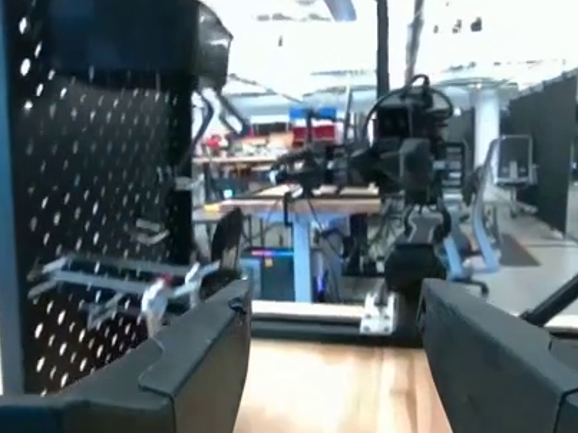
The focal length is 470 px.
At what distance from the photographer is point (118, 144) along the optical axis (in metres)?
0.416

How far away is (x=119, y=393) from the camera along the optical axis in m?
0.057

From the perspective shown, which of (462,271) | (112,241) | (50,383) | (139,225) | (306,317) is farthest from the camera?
(462,271)

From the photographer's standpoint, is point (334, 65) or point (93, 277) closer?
point (93, 277)

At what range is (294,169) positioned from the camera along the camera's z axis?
2254 mm

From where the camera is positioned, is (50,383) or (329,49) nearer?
(50,383)

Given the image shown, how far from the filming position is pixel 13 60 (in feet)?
0.885

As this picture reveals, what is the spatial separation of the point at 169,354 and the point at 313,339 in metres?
0.700

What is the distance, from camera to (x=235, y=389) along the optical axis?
8.8cm

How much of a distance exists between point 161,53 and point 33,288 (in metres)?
0.170

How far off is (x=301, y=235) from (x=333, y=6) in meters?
3.064

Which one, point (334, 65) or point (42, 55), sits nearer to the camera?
point (42, 55)

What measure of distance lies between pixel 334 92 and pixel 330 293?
8.601 feet

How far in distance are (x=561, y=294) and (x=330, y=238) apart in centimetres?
222.2

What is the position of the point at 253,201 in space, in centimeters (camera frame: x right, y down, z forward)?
(-17.9, -7.5, 234.8)

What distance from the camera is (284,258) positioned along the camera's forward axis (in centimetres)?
254.3

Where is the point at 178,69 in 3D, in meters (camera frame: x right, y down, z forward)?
(-0.065, -0.086, 0.274)

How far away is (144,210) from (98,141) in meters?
0.103

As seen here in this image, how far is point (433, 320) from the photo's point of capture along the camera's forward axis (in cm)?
9.6

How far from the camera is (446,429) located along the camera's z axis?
0.497m

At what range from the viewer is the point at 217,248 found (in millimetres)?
446

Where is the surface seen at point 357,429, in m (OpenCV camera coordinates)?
(0.076, 0.235, 0.507)

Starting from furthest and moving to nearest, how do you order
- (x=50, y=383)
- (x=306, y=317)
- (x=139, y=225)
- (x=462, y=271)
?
(x=462, y=271)
(x=306, y=317)
(x=139, y=225)
(x=50, y=383)
